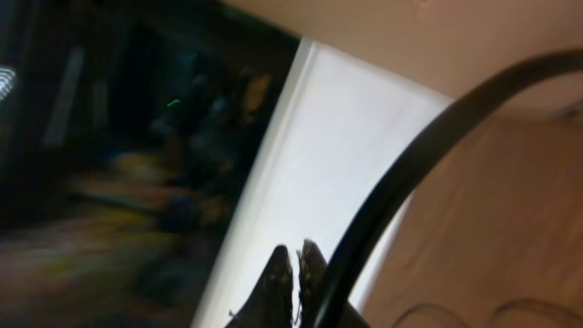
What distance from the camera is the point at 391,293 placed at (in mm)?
690

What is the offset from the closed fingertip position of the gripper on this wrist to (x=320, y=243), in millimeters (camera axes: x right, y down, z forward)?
(73, 152, 587)

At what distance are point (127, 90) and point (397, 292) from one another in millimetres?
1810

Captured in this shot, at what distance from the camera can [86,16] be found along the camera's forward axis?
5.334 feet

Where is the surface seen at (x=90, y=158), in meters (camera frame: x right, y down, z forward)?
(-1.192, -0.028, 1.763)

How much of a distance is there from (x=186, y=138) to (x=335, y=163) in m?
1.463

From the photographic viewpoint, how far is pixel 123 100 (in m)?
1.784

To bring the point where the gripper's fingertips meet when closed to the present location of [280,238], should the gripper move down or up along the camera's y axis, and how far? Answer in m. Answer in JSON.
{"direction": "down", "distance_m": 0.131}

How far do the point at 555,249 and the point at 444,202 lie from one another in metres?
0.211

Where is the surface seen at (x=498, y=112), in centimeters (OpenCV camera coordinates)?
(41.9, -10.0, 58.4)

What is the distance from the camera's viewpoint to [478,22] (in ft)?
1.020

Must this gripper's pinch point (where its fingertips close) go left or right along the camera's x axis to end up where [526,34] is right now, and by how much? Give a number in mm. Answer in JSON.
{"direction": "right", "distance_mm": 247}

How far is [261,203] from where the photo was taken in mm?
622

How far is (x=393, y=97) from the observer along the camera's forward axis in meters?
0.646

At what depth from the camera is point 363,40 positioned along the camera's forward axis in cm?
50.0

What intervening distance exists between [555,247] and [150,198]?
1841 mm

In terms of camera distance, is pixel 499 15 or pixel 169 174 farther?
pixel 169 174

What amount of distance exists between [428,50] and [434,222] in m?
0.376

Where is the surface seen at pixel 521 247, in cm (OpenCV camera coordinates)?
(38.2, 13.9, 48.1)

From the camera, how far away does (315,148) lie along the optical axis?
0.624 m

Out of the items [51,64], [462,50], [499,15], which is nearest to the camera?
[499,15]

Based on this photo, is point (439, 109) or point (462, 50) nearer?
point (462, 50)

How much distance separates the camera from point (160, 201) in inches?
70.90

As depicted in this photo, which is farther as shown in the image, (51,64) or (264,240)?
(51,64)

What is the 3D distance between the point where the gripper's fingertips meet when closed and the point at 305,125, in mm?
525

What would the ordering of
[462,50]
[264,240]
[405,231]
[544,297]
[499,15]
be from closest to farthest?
1. [499,15]
2. [462,50]
3. [544,297]
4. [264,240]
5. [405,231]

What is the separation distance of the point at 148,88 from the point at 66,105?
0.456 m
